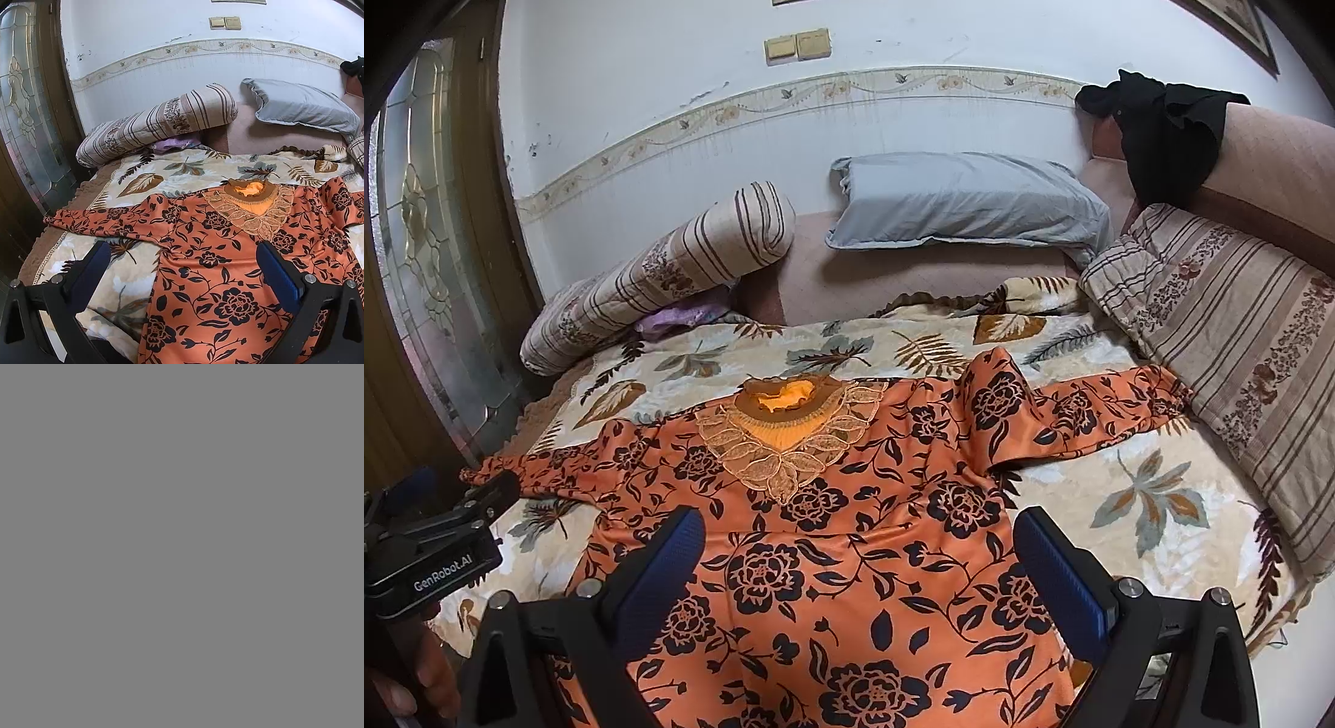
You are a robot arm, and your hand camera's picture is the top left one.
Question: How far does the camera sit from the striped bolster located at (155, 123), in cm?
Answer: Roughly 60.8 centimetres from the viewpoint.

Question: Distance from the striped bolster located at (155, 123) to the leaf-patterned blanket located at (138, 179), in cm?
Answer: They're about 21.9 centimetres apart.

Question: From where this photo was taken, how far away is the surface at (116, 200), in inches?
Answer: It's about 22.0 inches away.

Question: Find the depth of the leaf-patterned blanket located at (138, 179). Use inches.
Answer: It's roughly 24.8 inches from the lens.

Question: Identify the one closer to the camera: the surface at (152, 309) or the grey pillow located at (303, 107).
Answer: The closer one is the surface at (152, 309).

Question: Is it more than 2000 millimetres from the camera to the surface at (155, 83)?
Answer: no

